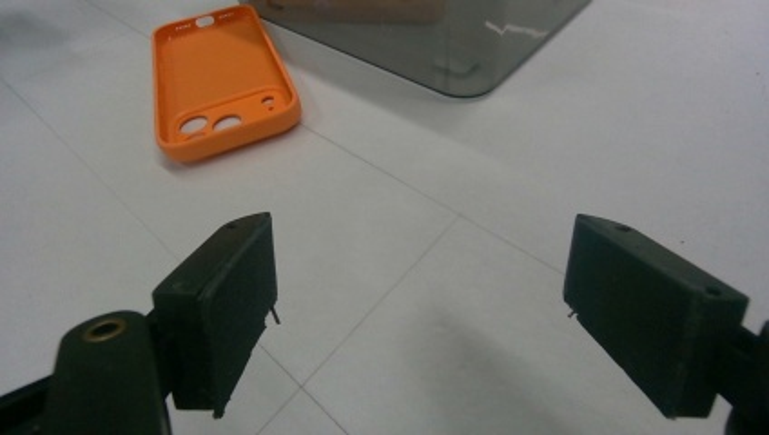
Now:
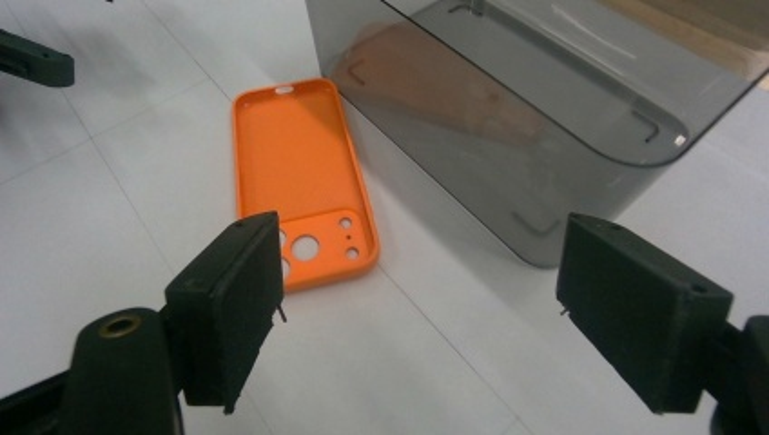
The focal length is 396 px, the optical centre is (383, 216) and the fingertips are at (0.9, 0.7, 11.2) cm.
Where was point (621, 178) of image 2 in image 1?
out of view
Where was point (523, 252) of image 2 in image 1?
[446, 87]
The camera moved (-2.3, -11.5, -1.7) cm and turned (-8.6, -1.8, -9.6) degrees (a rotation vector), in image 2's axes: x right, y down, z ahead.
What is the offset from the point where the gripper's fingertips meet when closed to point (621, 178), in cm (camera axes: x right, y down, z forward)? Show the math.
Match in image 1: out of view, so can't triangulate
Depth ≈ 13.7 cm
Right of the camera = (x − centre x) × depth ÷ focal length = (621 − 383) × 13.7 ÷ 396 = 8.2 cm
Down from the camera = (y − centre y) × depth ÷ focal length = (178 − 216) × 13.7 ÷ 396 = -1.3 cm
From the fingertips = (right, down, depth) − fingertips = (8.2, -1.3, 13.7) − (0.9, 0.7, 11.2) = (7.3, -2.0, 2.5) cm
Between the fingers? no
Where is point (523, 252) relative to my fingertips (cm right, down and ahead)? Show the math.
Match in image 1: (446, 87)
Lens distortion: small
With the camera's turn undone = (446, 87) rotated by (8.6, 1.8, 9.6) degrees = (490, 31)
Shift in y = 31 − 252 = -221 px
Pixels from centre = 31 − 216 = -185 px
Depth = (focal length × move down − pixels from centre × move ahead) ÷ shift = (396 × (-11.5) − (-185) × (-1.7)) ÷ (-221) = (-4554 − 314.5) ÷ (-221) = -4868.5 ÷ (-221) = 22.0 cm
Right of the camera = (x − centre x) × depth ÷ focal length = (523 − 383) × 22.0 ÷ 396 = 7.8 cm
Down from the camera = (y − centre y) × depth ÷ focal length = (252 − 216) × 22.0 ÷ 396 = 2.0 cm
From the fingertips = (right, down, depth) − fingertips = (7.8, 2.0, 22.0) − (0.9, 0.7, 11.2) = (6.9, 1.3, 10.8) cm
Between the fingers? no
